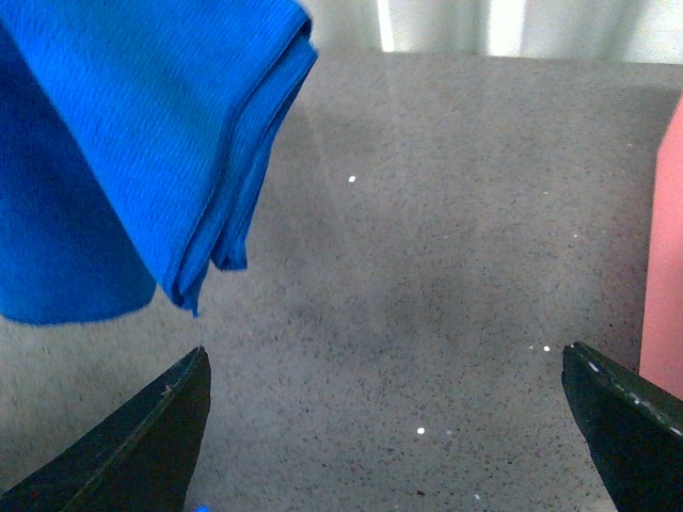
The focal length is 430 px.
Seen from the wrist camera, the hanging towel at (140, 140) is offset from the fingertips by 8.3 cm to the left.
From where the picture was taken, the hanging towel at (140, 140) is about 15.6 cm away.
In tool coordinates, the vertical delta from the gripper's pointing axis to the hanging towel at (140, 140) is 3.0 cm up.
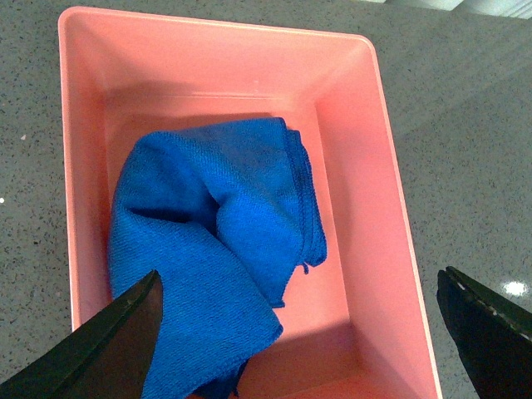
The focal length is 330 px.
Seen from the wrist camera, the bin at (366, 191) is offset from the fingertips by 8.7 cm to the right.
From where the picture was taken, the towel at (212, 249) is about 26.1 cm away.
